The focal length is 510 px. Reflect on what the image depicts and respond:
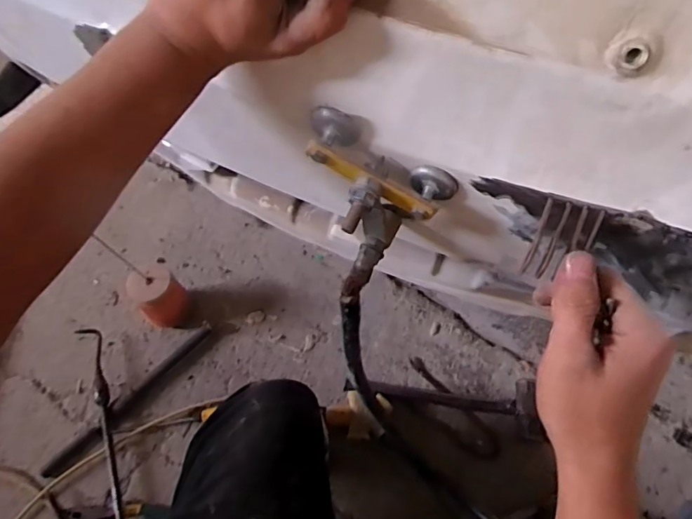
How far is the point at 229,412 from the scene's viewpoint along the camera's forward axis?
0.688 m

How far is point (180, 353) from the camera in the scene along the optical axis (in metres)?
0.984

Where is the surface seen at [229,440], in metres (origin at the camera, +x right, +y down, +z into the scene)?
(-0.148, 0.230, 0.648)

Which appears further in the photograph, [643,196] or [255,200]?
[255,200]

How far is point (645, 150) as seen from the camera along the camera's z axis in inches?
11.30

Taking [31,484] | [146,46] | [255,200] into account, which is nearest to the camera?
[146,46]

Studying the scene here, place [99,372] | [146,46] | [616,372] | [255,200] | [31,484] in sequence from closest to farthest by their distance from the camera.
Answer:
[616,372]
[146,46]
[255,200]
[31,484]
[99,372]

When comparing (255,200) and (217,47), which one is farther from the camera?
(255,200)

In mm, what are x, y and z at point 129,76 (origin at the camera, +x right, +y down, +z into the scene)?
(-125, -105, 294)

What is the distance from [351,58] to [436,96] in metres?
0.057

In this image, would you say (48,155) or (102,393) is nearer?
(48,155)

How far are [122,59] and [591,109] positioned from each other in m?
0.266

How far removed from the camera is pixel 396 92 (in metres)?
0.316

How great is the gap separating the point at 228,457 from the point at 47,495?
0.441 metres

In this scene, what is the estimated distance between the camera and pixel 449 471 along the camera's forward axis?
92.9 cm

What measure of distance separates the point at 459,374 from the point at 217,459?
52.5 cm

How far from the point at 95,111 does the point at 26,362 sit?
88.6 cm

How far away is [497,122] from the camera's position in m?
0.305

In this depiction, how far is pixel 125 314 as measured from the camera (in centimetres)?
106.0

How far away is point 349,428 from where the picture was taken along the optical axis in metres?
0.899

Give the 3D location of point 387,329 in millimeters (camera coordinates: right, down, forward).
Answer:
(82, 140, 1017)

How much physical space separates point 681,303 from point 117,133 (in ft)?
1.345

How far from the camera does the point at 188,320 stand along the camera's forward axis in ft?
3.393
